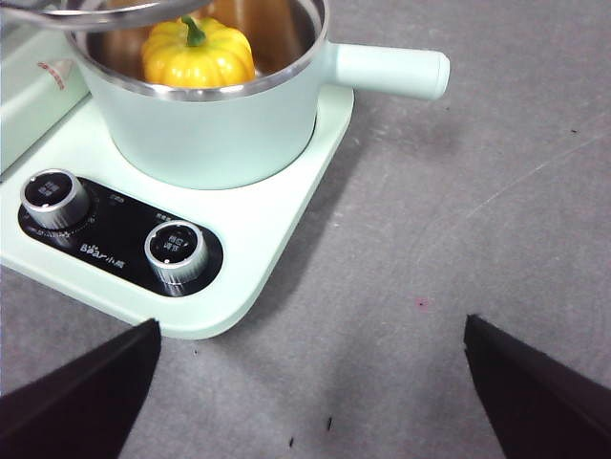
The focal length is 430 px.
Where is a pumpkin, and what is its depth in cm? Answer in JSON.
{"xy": [198, 54], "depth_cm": 28.9}
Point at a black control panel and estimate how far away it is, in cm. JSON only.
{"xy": [119, 236], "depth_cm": 27.0}
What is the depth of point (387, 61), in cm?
28.5
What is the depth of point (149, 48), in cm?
29.4
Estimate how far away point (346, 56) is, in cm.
28.5
